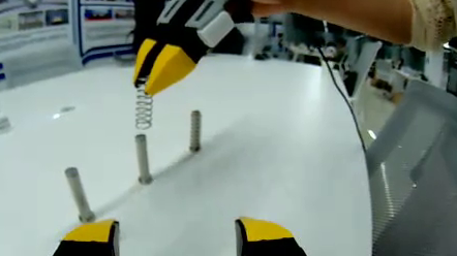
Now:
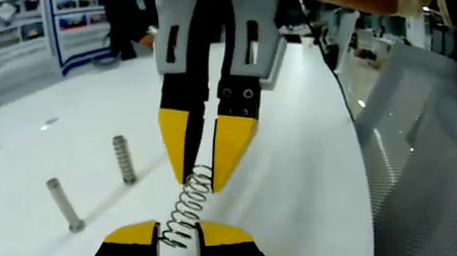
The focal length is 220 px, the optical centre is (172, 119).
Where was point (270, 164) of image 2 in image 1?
[282, 181]
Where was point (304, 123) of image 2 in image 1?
[318, 146]
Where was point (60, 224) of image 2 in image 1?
[70, 213]
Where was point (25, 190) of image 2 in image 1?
[36, 174]
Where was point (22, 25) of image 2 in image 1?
[47, 10]
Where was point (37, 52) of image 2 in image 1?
[59, 38]
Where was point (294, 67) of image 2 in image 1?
[310, 88]
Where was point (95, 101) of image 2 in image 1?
[114, 96]
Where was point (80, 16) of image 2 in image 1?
[106, 9]
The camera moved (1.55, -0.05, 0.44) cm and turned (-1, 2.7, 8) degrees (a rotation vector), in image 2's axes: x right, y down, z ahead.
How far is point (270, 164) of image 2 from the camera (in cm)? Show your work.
Match in image 1: (282, 181)
Lens distortion: too large to triangulate
Estimated depth ≈ 23.5 cm
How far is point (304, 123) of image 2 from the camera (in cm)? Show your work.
Match in image 1: (318, 146)
Lens distortion: too large to triangulate
Estimated depth ≈ 31.0 cm
